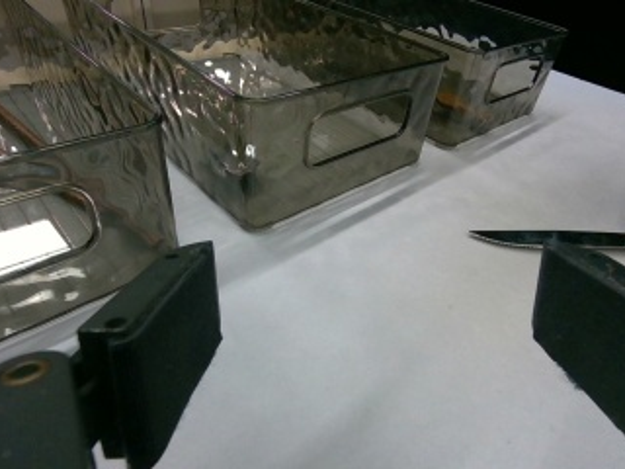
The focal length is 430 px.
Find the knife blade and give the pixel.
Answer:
(543, 235)

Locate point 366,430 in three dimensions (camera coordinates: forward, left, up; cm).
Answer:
(15.4, -2.0, -7.2)

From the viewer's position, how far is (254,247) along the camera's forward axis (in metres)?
0.228

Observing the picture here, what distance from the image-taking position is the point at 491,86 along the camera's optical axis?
1.044ft

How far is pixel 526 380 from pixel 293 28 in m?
0.338

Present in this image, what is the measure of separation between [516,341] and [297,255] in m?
0.115

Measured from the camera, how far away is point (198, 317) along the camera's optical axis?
88 mm

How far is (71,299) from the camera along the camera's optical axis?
0.182 meters

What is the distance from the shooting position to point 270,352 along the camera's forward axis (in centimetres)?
17.8

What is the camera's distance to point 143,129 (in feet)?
0.534

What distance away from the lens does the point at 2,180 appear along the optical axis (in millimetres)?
141

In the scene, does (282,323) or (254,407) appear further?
(282,323)

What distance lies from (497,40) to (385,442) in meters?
0.403

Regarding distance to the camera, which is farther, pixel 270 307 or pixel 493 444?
pixel 270 307

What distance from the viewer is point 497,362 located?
18.0 cm

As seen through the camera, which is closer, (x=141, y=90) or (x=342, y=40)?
(x=141, y=90)

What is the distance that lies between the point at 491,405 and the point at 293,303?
0.095 m

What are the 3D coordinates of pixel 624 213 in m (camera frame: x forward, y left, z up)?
(0.279, -0.218, 0.014)
